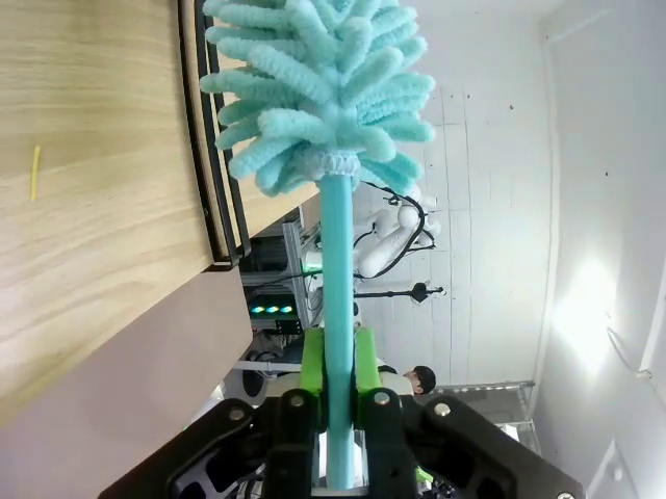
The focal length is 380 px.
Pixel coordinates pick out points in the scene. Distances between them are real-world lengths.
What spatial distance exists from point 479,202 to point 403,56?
10.570 ft

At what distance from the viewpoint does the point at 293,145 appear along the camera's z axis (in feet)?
0.384

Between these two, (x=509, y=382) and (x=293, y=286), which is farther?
(x=509, y=382)

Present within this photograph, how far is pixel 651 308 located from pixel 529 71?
2089mm

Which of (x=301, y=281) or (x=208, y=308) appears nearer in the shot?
(x=208, y=308)

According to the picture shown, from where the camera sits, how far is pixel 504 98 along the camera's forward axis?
2715 mm

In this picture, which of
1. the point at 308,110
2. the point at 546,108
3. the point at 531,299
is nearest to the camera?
the point at 308,110

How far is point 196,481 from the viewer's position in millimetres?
79

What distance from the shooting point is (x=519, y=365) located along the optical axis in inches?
138.00

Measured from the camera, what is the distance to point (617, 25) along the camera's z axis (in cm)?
140.3

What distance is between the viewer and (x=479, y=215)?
3.105 meters

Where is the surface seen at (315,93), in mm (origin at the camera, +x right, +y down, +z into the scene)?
(-6, -49, 106)

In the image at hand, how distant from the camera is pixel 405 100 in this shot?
12.3 centimetres

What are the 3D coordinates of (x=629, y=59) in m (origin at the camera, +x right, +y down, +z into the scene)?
(1.627, -1.082, 1.415)

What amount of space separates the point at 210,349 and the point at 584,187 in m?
2.678

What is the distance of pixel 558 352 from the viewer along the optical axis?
2921mm

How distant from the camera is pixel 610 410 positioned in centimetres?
188.0

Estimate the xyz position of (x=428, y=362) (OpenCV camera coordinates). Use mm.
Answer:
(978, 1114, 3757)

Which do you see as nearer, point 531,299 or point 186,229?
point 186,229

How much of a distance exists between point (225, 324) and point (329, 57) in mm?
864

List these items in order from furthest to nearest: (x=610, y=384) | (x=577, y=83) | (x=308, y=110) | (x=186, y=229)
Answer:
(x=577, y=83) > (x=610, y=384) > (x=186, y=229) > (x=308, y=110)

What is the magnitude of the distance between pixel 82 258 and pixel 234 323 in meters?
0.827

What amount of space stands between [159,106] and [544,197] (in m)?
3.326
